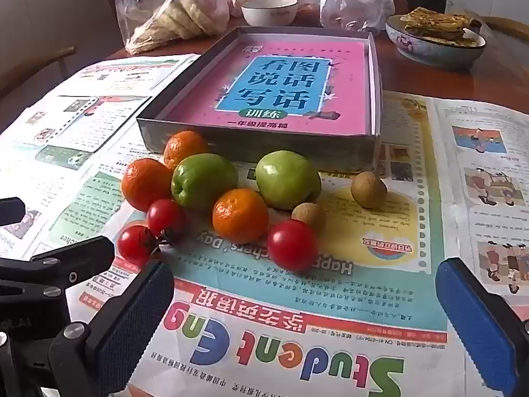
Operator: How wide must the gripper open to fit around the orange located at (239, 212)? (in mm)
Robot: 37 mm.
